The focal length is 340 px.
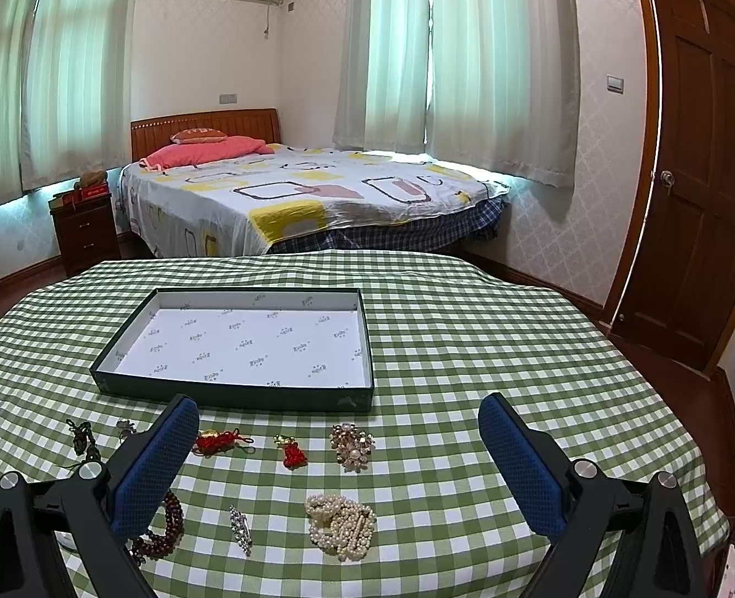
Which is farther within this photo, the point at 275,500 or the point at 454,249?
the point at 454,249

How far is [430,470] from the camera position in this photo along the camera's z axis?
280 millimetres

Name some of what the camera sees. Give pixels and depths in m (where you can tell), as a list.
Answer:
- table (505,344): 0.465 m
- shallow dark green box (235,392): 0.312 m
- gold flower brooch (352,446): 0.284 m
- phone (728,587)
- pearl strand (341,526)
- wooden door (697,168)

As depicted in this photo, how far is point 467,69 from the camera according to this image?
1.488 metres

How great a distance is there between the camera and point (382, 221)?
106.2cm

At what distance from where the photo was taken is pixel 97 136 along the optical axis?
164.8 centimetres

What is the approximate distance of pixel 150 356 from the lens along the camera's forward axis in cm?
37.7

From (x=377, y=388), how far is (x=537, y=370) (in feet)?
0.740

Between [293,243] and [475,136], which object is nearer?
[293,243]

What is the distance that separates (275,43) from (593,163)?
285.1cm

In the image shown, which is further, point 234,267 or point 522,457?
point 234,267

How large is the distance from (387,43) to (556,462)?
2.332 metres

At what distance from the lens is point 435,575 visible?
0.618ft

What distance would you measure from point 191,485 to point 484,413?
264mm

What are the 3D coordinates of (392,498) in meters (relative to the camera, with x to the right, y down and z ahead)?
(0.024, 0.169, 0.253)

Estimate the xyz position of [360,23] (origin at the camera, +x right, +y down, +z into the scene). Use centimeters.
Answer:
(0.2, -188.2, 175.9)

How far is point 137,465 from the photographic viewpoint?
6.3 cm

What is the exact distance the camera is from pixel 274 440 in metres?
0.296
